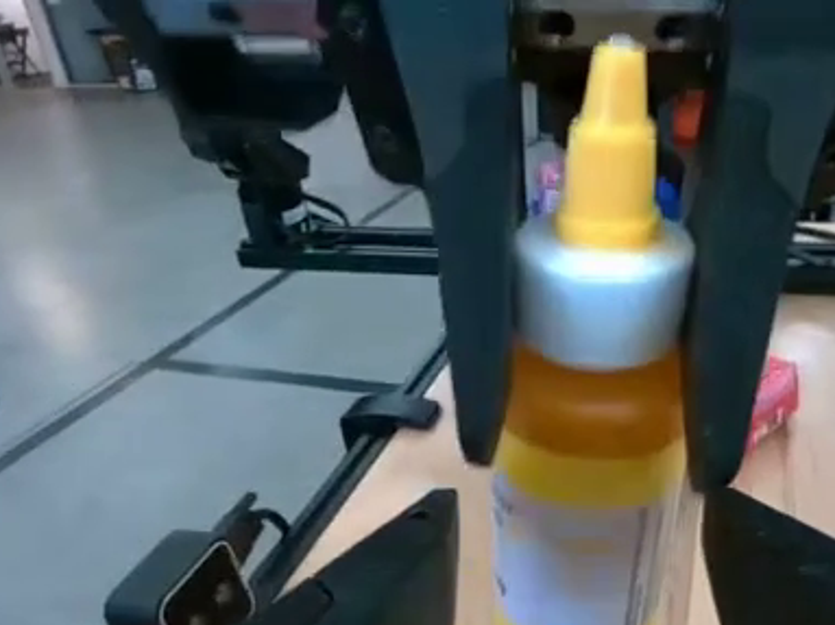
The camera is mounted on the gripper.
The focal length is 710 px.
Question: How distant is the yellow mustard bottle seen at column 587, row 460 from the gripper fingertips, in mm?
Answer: 10 millimetres

